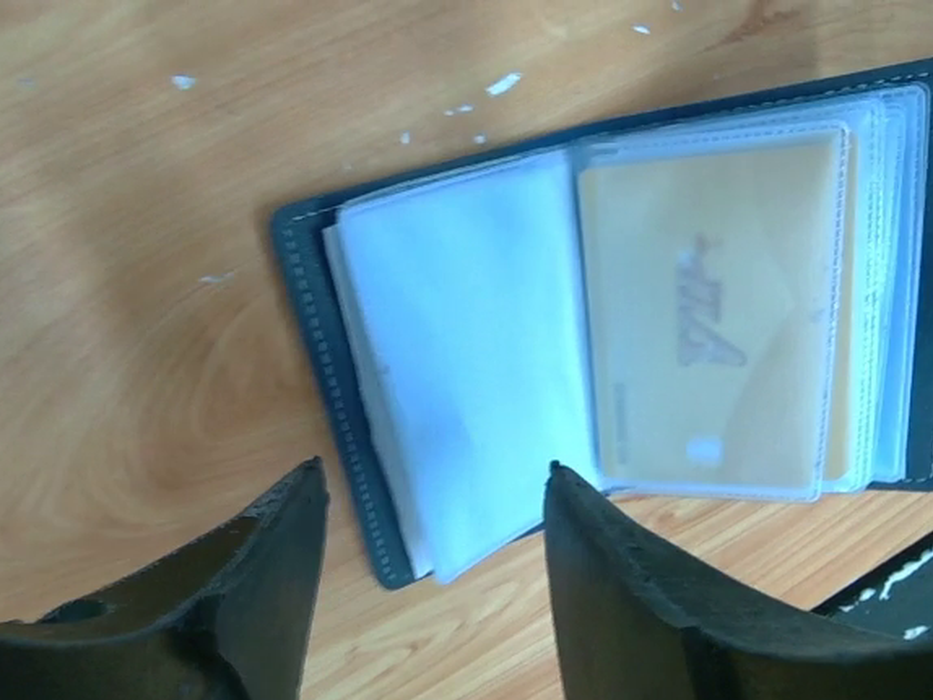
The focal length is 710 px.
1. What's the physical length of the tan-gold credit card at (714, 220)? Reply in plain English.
Maybe 0.089 metres.
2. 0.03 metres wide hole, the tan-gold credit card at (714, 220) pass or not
no
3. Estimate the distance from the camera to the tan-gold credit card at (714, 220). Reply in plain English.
I'd estimate 0.158 metres.
